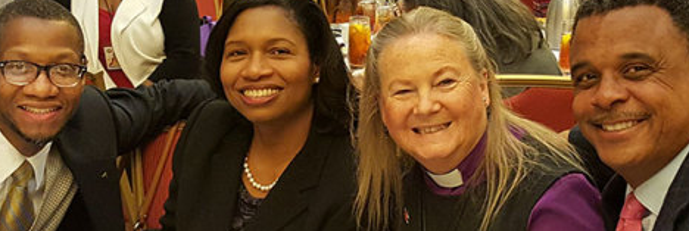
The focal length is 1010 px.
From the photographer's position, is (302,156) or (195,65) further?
(195,65)

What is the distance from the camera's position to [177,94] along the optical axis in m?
2.61

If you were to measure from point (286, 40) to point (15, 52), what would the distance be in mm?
580

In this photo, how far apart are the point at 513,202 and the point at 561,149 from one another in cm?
16

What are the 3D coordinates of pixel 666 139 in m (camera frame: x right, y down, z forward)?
(0.51, 0.04, 1.58)

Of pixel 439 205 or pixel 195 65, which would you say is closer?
pixel 439 205

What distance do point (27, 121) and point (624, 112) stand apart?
1256 mm

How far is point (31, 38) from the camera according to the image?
84.7 inches

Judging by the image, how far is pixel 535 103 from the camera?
9.64 feet

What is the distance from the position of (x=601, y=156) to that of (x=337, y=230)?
1.99 ft

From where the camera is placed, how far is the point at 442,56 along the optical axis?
1797mm

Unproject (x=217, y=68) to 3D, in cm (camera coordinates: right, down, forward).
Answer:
(-28, -10, 222)

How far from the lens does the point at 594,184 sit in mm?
1799

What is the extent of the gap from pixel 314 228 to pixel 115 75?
7.40 feet

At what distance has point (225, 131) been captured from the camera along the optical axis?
89.9 inches

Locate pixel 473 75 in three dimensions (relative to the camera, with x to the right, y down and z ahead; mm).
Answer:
(232, -72, 1815)

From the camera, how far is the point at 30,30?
2152 millimetres

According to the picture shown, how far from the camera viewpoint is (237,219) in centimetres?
219

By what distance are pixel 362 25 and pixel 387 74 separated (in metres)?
2.35

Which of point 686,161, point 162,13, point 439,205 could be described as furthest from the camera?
point 162,13

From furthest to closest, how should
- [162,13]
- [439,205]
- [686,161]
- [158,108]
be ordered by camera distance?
1. [162,13]
2. [158,108]
3. [439,205]
4. [686,161]

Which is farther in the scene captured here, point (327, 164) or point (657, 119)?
point (327, 164)

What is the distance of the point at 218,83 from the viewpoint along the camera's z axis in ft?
7.37
